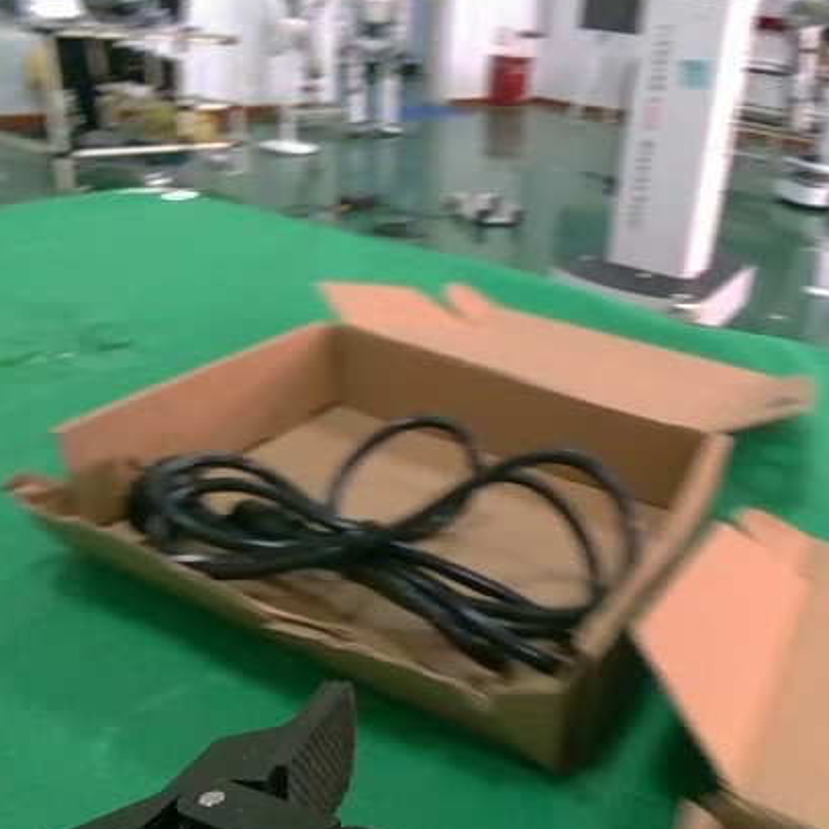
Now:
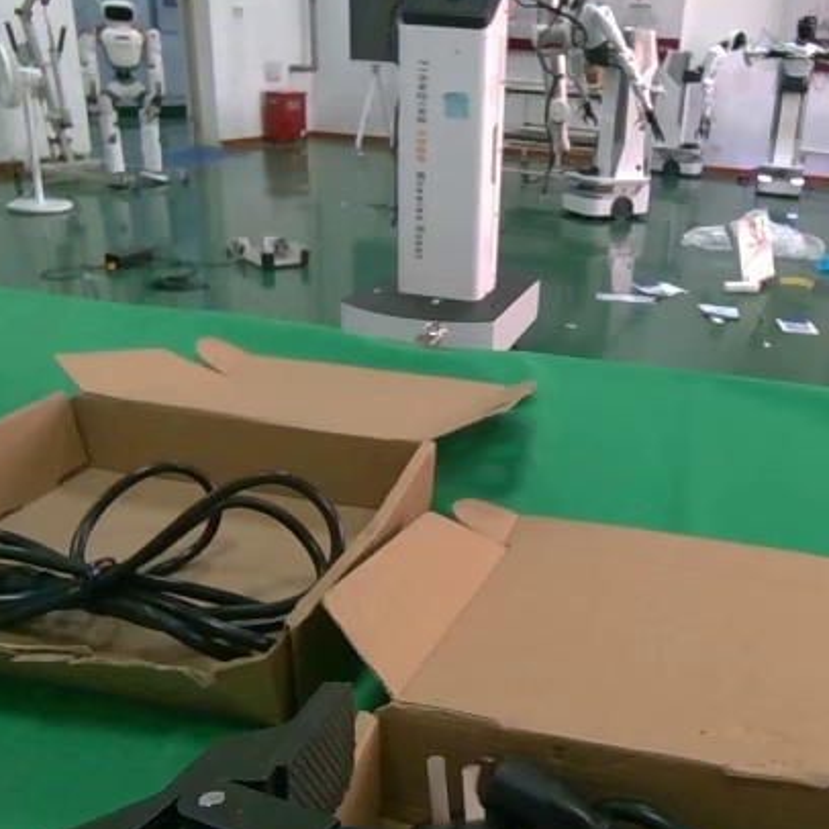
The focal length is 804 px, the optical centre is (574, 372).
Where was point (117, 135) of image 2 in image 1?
[359, 87]
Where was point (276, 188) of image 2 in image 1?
[493, 149]
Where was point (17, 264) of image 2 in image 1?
[263, 198]
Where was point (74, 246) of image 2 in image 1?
[311, 186]
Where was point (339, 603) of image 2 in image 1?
[656, 638]
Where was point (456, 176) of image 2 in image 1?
[683, 149]
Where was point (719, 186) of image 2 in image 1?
out of view
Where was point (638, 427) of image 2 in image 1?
out of view
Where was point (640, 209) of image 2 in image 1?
out of view
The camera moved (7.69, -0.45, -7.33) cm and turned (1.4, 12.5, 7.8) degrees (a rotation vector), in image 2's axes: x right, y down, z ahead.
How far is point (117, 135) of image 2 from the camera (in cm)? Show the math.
Same point in image 1: (359, 87)
Lens distortion: small
Corrected for the turn = (359, 87) rotated by (-1.4, -12.5, -7.8) degrees = (119, 130)
Disparity in y = 130 - 135 = -5 px, too small to triangulate
Depth ≈ 532.8 cm
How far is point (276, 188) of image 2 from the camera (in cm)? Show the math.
Same point in image 1: (493, 149)
Lens distortion: small
Corrected for the turn = (493, 149) rotated by (-1.4, -12.5, -7.8) degrees = (280, 185)
Disparity in x = 280 - 276 = 4 px, too small to triangulate
Depth ≈ 569.7 cm
